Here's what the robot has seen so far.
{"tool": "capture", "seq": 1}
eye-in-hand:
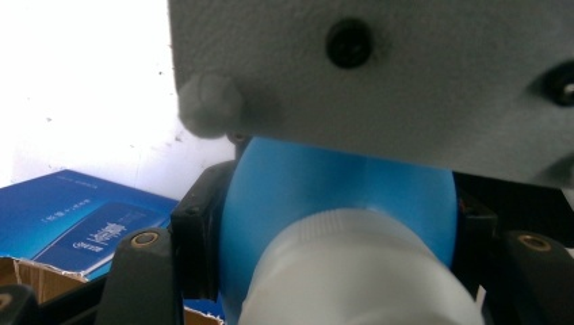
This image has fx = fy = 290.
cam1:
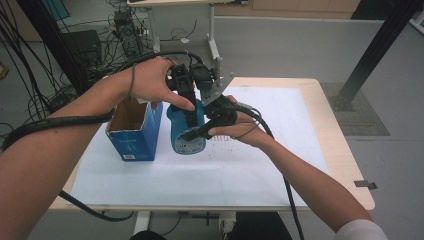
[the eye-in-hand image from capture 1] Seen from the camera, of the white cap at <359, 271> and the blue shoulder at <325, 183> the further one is the blue shoulder.
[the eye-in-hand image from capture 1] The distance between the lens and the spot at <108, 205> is 30.8 centimetres.
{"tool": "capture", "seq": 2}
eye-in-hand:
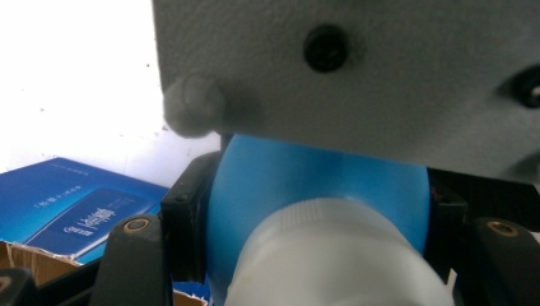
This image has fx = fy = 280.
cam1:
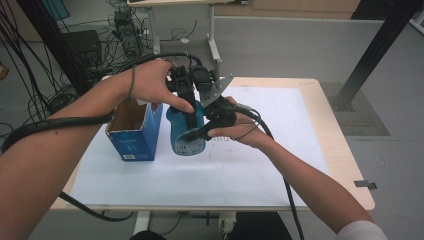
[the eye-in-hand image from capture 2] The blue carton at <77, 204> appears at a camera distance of 27.0 centimetres.
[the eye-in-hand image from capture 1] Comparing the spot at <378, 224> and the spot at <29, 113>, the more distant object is the spot at <29, 113>.
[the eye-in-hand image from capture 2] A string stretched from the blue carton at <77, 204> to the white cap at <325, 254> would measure 30.1 centimetres.
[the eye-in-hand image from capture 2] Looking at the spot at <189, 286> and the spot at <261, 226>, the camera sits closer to the spot at <261, 226>.
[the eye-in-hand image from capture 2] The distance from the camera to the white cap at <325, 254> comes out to 4.8 centimetres.
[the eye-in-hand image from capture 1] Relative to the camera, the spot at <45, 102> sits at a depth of 34.4 centimetres.
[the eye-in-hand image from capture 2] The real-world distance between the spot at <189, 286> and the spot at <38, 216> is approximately 14.8 centimetres.
